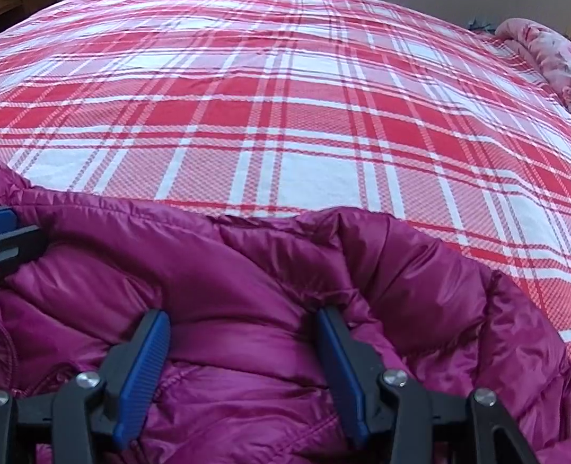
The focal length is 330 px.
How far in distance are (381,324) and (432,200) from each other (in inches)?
3.63

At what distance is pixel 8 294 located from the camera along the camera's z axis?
95mm

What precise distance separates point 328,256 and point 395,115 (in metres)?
0.166

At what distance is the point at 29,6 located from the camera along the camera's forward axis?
113.4 centimetres

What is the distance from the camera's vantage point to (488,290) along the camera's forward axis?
11.3cm

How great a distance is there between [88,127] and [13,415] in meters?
0.198

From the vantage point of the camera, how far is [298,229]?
0.123 meters

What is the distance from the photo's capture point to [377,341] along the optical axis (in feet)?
0.351

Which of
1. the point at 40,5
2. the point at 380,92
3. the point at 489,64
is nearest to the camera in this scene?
the point at 380,92

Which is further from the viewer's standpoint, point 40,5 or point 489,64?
point 40,5

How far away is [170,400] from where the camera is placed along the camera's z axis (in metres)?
0.088

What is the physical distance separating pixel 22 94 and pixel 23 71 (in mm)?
95

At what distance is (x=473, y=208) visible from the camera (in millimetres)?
175

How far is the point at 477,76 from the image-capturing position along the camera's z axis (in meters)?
0.381

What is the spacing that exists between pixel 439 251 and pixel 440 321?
2.7 cm

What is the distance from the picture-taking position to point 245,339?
0.348ft

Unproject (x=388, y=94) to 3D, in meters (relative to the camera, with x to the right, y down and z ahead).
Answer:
(0.094, -0.120, 0.257)

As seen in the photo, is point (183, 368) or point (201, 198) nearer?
point (183, 368)

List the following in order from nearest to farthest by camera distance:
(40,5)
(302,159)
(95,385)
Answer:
(95,385), (302,159), (40,5)

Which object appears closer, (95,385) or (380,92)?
(95,385)

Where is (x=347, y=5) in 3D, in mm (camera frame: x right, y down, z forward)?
(161, -510, 596)

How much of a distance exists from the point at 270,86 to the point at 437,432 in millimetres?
244

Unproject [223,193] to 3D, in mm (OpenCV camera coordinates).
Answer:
(-30, -19, 157)
